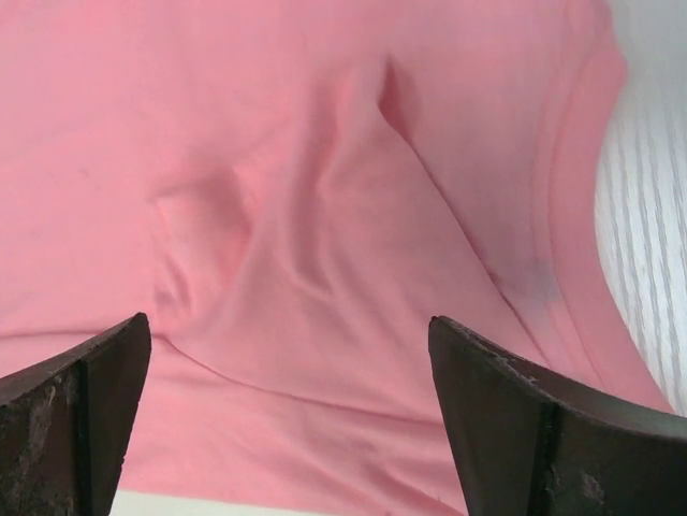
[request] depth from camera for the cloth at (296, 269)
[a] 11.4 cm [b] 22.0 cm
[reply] [b] 22.0 cm
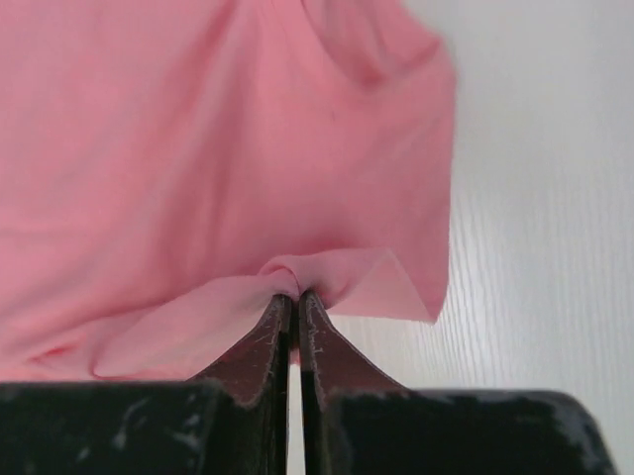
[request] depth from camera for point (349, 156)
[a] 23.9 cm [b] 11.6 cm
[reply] [a] 23.9 cm
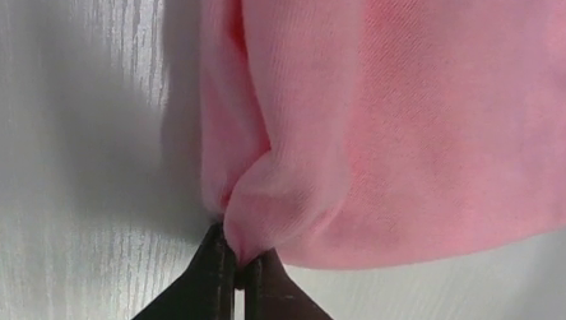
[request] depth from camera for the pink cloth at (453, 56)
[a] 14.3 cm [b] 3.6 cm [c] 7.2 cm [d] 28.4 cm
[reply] [a] 14.3 cm
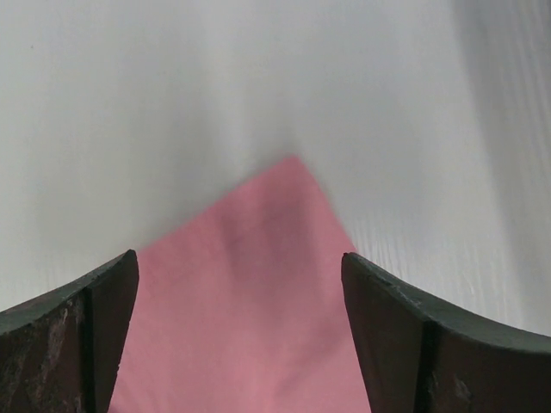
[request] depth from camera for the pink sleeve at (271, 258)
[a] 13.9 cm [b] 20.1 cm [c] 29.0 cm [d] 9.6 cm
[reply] [b] 20.1 cm
